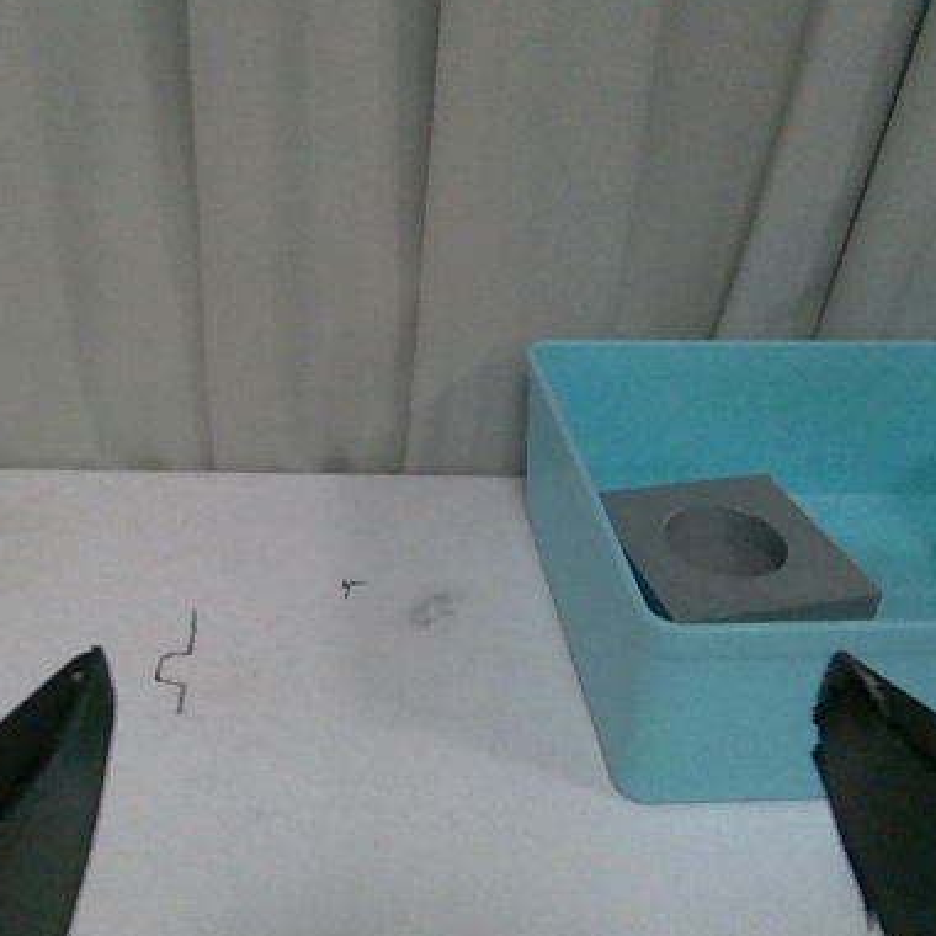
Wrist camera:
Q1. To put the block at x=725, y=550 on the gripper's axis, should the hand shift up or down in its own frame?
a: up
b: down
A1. b

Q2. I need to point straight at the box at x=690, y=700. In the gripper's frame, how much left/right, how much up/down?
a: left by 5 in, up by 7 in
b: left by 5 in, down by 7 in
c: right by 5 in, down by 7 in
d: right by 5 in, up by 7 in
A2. c

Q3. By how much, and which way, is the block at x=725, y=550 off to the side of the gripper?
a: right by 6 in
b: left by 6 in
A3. a

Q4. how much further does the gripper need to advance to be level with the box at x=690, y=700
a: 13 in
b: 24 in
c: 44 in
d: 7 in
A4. d

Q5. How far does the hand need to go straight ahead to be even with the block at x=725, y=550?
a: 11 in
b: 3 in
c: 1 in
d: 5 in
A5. a

